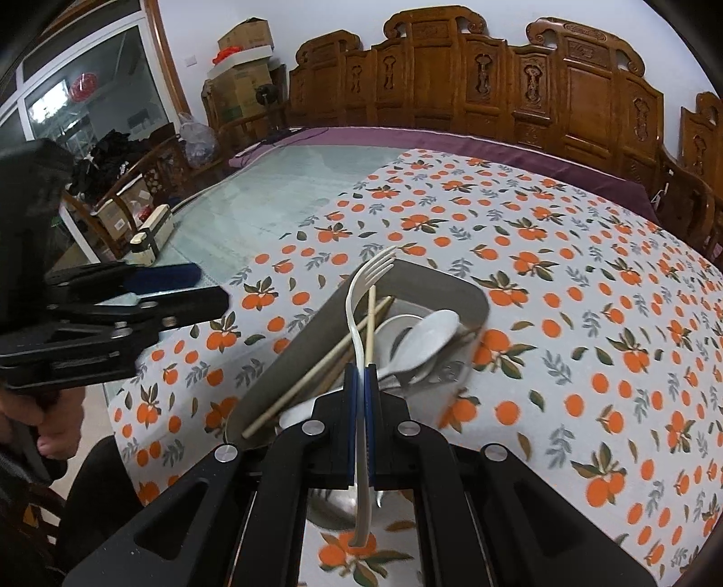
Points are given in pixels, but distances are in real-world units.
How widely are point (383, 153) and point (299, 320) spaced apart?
504mm

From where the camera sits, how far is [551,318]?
0.237 m

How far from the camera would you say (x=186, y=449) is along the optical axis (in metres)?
0.209

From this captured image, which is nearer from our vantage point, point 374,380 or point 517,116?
point 374,380

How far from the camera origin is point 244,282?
1.187 ft

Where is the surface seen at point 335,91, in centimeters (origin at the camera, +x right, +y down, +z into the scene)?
(-14.5, -125.2, 127.6)

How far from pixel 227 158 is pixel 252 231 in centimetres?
144.8

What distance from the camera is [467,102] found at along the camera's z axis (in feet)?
2.987

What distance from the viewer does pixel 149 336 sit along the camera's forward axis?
9.7 cm

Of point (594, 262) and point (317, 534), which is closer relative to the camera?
point (317, 534)

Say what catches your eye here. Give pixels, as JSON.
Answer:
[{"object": "white fork", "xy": [361, 284]}]

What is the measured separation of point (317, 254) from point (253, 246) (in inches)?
5.33

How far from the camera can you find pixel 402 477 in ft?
0.217

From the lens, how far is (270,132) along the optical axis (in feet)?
4.975

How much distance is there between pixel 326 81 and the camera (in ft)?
4.163

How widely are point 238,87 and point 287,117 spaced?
1.431 ft

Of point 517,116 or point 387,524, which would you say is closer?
point 387,524

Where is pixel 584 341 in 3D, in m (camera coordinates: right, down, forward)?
(0.225, 0.036, 0.210)
